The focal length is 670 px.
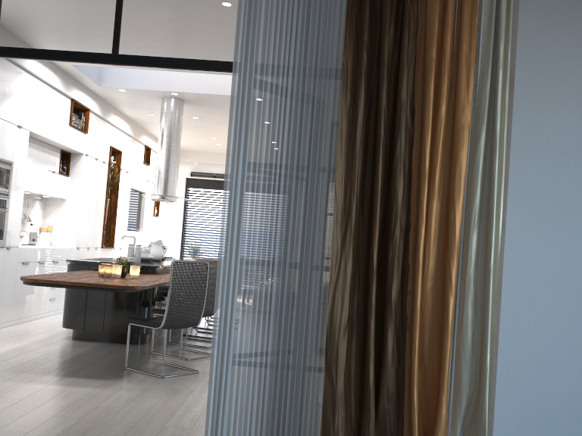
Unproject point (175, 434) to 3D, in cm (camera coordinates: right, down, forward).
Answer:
(-71, 133, 410)

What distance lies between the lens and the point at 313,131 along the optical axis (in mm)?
3248

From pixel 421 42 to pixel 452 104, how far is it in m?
0.34

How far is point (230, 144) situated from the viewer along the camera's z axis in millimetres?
3263

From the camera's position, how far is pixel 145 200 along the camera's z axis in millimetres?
14223

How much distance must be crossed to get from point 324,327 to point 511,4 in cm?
180

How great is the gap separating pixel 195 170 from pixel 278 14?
13.1 metres

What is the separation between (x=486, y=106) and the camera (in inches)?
126

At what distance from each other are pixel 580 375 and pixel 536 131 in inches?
47.0

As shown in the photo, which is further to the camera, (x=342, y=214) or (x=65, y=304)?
(x=65, y=304)

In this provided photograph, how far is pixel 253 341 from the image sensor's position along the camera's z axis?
10.5 feet

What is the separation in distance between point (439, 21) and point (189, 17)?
131 cm

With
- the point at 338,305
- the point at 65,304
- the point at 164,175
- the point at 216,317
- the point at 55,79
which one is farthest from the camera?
the point at 164,175

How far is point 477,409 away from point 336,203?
1153 mm

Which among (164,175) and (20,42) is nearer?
(20,42)

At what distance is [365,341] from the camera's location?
10.1 ft

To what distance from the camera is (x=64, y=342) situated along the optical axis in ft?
23.6

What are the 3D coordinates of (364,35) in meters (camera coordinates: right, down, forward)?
(0.34, -0.86, 3.16)

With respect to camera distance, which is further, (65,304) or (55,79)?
(55,79)

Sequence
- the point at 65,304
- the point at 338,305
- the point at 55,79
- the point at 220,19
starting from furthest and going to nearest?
the point at 55,79 → the point at 65,304 → the point at 220,19 → the point at 338,305

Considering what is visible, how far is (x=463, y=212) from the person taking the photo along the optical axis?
3.21 m

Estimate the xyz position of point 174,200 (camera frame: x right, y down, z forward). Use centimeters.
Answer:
(-177, -27, 1022)

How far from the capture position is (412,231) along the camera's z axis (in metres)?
3.18
